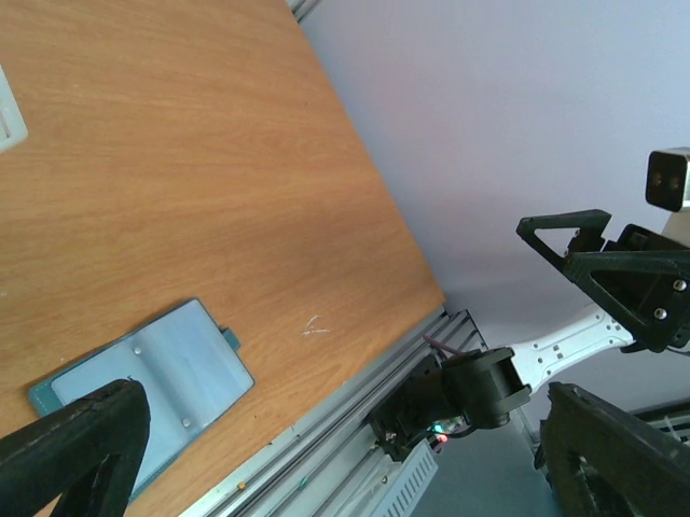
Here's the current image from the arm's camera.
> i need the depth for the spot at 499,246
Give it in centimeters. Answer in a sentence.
The camera sees the spot at 499,246 at a depth of 76.8cm.
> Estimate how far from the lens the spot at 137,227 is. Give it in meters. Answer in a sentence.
From the lens, the spot at 137,227 is about 0.394m away.
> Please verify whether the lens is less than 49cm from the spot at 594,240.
yes
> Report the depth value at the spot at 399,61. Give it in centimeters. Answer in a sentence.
The camera sees the spot at 399,61 at a depth of 80.8cm.
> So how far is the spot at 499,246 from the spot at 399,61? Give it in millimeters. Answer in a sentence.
Between the spot at 499,246 and the spot at 399,61, the distance is 399mm.
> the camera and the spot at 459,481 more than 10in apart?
yes
